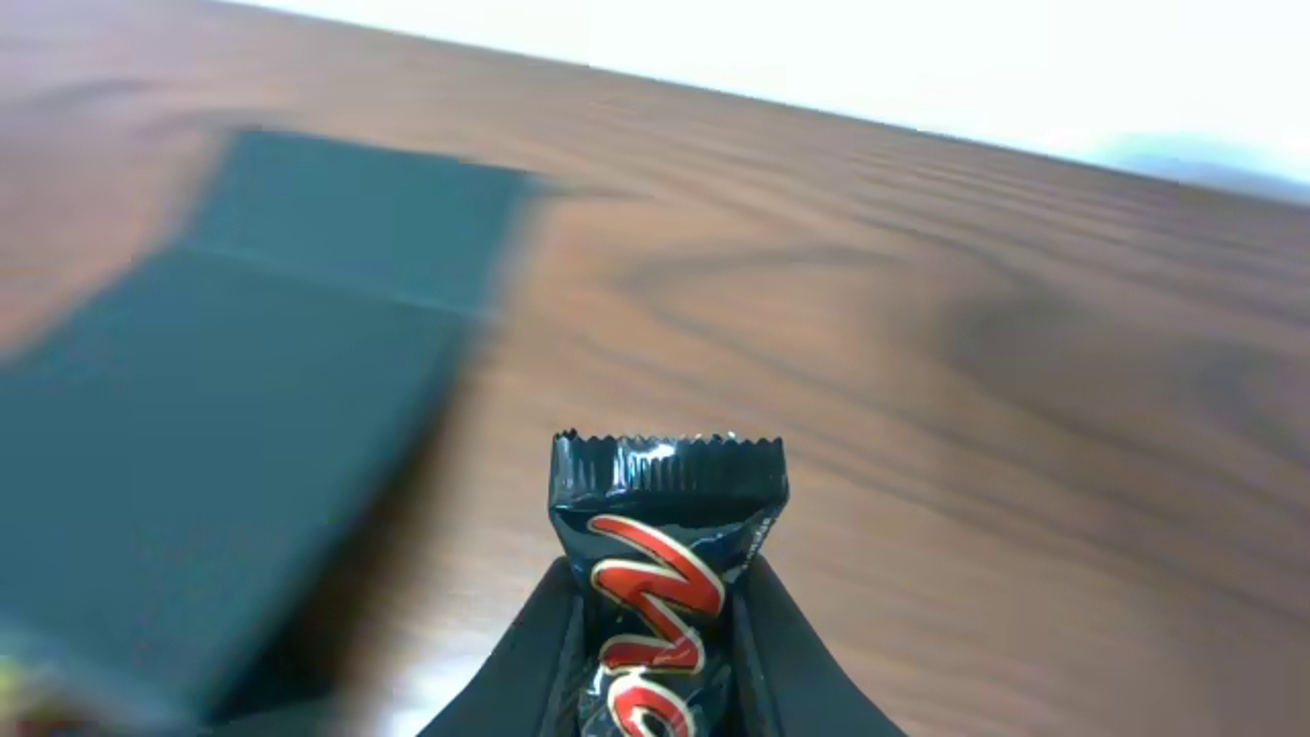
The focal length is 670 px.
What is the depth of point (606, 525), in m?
0.070
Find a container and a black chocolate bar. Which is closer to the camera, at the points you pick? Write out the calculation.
Container: at (226, 389), depth ≈ 28.1 cm
Black chocolate bar: at (666, 510), depth ≈ 6.9 cm
Depths: 6.9 < 28.1
Closer: black chocolate bar
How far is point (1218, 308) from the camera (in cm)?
25.0
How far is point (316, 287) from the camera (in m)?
0.327
